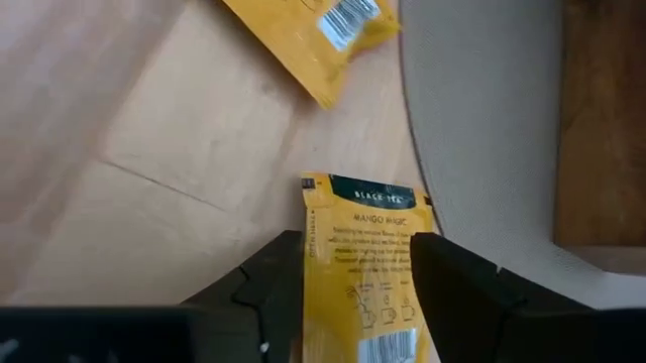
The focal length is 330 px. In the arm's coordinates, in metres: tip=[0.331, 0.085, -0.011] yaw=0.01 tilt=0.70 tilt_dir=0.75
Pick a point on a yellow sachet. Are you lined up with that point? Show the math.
Yellow sachet: at (364, 324)
Spot straight below the gripper: (356, 237)
Offset right in the image ≈ -0.002 m
Offset up in the image ≈ -0.025 m
Image right, in the arm's axes = (cos(yaw), sin(yaw)) = (cos(0.01), sin(0.01)) = (1.000, 0.010)
Image up, in the arm's axes = (-sin(yaw), cos(yaw)) = (-0.010, 1.000)
Move = offset right × image right + offset up × image up = -0.002 × (1.000, 0.010) + (-0.025) × (-0.010, 1.000) = (-0.002, -0.025) m
Goal = tip + move = (0.331, 0.085) + (-0.002, -0.025) = (0.329, 0.060) m
Length of the move = √((-0.002)² + (-0.025)²) = 0.025 m
Lined up (within 0.02 m)? 0.025 ≥ 0.02, so no
